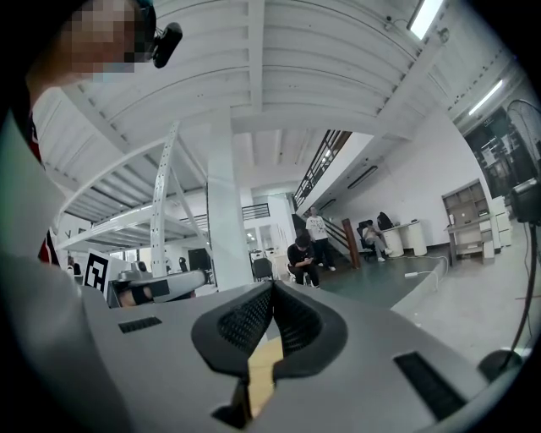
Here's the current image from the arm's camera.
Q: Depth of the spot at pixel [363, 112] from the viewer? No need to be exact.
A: 149 cm
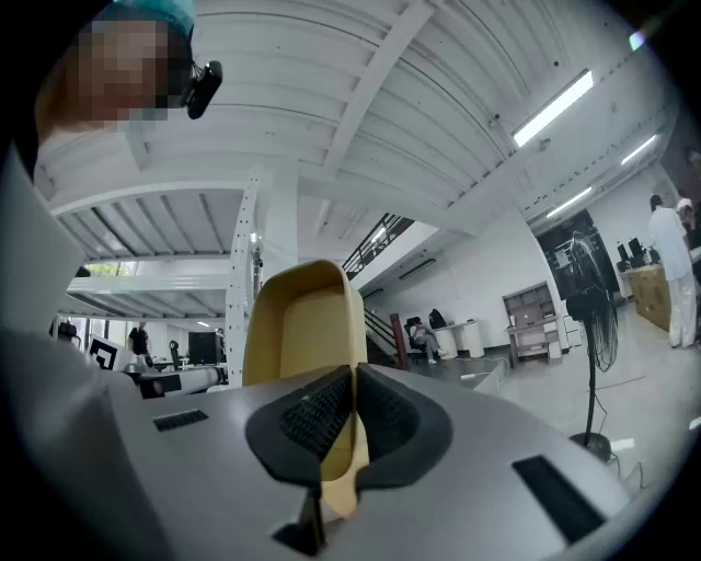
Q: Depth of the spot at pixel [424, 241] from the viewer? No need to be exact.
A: 305 cm
